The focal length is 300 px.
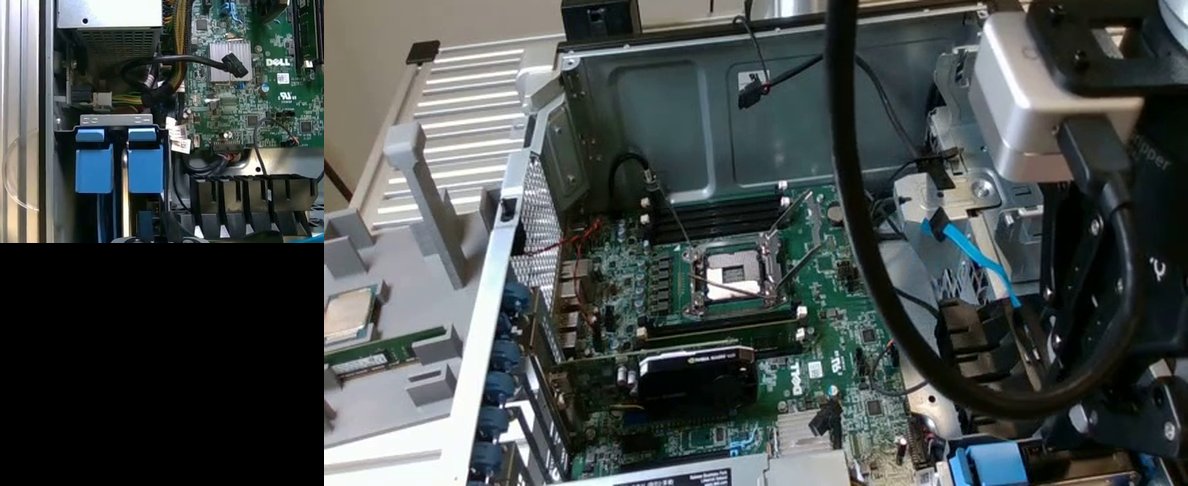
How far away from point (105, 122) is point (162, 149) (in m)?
0.038

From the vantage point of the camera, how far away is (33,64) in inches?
12.96

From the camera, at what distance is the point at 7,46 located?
12.86 inches

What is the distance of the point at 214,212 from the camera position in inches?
9.62

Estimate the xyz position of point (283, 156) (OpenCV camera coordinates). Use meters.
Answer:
(0.136, 0.039, 0.346)

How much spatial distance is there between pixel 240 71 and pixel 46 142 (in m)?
0.177

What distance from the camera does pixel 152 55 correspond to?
23.6 cm

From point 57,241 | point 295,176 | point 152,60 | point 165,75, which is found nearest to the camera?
point 57,241

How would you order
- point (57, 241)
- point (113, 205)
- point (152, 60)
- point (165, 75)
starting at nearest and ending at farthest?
1. point (57, 241)
2. point (113, 205)
3. point (152, 60)
4. point (165, 75)

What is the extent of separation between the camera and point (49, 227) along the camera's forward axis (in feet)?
0.518

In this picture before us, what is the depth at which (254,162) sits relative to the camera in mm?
342

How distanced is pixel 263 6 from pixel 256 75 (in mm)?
72

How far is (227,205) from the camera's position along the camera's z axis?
0.246 m

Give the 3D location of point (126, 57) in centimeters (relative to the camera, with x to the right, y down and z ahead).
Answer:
(-2.9, -5.2, 23.9)

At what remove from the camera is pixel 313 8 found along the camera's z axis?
0.303 metres

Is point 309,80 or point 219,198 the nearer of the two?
point 219,198

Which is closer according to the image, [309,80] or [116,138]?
[116,138]

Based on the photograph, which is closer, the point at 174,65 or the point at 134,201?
the point at 134,201

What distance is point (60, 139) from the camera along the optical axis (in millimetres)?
170

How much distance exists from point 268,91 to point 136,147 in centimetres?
20.4

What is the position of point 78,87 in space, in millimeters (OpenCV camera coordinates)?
(-56, -23, 191)

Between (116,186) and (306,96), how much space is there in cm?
24.6

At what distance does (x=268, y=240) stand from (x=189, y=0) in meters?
0.189
